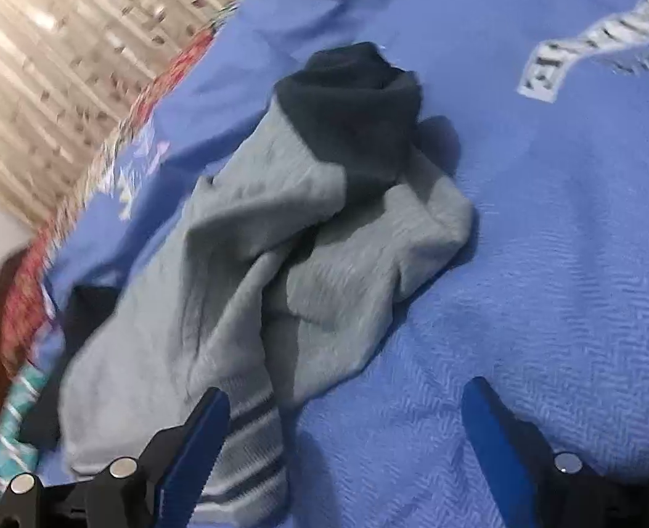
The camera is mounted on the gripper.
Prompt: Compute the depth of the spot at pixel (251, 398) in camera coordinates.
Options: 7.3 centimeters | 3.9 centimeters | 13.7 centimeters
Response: 13.7 centimeters

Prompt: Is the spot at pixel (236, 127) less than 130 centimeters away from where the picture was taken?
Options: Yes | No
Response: Yes

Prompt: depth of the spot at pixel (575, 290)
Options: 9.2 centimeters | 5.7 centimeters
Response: 9.2 centimeters

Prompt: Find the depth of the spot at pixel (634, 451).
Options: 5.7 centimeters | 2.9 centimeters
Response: 5.7 centimeters

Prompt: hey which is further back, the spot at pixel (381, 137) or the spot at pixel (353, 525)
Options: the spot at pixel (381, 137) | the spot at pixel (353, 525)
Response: the spot at pixel (381, 137)

